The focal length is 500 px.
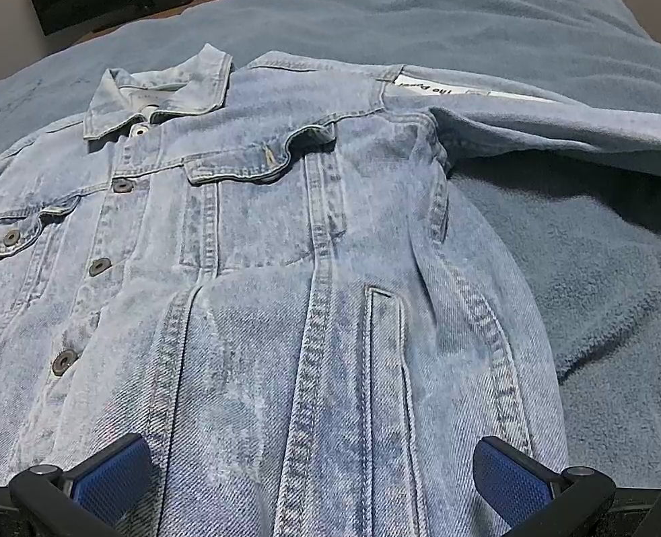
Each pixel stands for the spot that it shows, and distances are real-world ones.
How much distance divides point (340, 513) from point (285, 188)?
0.843 ft

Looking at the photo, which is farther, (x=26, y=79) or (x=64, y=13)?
(x=64, y=13)

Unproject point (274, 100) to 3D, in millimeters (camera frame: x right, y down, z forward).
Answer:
(-54, -165, 473)

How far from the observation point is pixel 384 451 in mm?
184

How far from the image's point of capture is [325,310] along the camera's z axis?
23.9 cm

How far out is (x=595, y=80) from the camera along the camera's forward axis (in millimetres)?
452

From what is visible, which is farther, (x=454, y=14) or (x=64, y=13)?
(x=64, y=13)

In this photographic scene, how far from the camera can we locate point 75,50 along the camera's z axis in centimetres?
81.5

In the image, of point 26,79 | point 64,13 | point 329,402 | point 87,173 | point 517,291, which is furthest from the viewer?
point 64,13

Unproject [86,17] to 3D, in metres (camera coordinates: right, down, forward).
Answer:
(-0.842, -0.911, 1.478)

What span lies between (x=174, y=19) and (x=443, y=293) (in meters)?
0.810

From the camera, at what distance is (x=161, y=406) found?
7.40 inches

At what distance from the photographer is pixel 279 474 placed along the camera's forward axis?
0.172m

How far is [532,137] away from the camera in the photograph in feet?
1.039

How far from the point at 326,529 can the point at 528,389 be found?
10.4 centimetres

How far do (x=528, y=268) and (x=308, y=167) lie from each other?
7.16 inches

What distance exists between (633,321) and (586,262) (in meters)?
0.050

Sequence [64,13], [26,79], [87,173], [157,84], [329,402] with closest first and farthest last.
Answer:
[329,402]
[87,173]
[157,84]
[26,79]
[64,13]

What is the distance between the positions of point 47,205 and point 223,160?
173mm

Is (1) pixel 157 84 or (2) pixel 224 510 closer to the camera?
(2) pixel 224 510

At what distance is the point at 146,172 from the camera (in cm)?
41.3

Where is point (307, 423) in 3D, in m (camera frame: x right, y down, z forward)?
(-0.009, 0.060, 0.190)

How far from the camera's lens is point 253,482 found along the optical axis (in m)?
0.168
